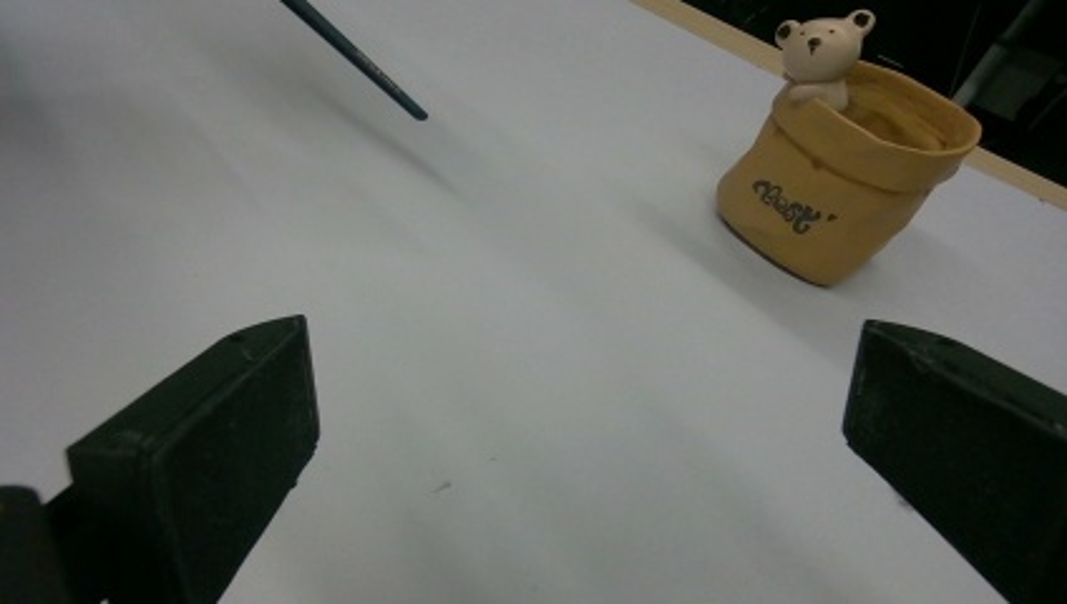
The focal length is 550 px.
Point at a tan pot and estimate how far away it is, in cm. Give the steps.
Pixel: (836, 177)
Edge pixels: (776, 96), (904, 224)
Apparent size = sqrt((904 - 776)**2 + (224 - 96)**2) = 181 px
Physical size ~ 7.7 cm
Depth = focal length * physical size / apparent size = 550 * 7.7 / 181 = 23.4 cm
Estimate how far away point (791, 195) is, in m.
0.24
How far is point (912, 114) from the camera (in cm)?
24.5
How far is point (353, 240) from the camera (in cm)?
24.7
